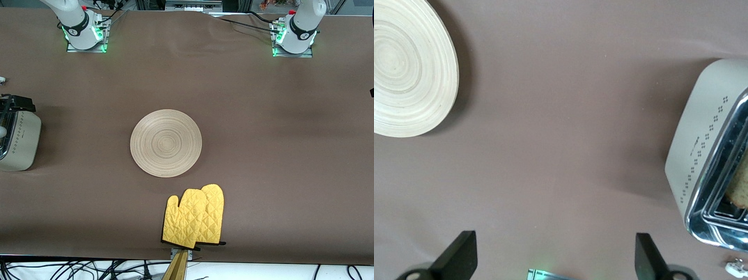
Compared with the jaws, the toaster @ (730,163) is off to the right.
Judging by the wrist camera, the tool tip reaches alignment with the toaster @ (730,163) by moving up.
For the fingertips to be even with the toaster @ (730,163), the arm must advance 0.17m.
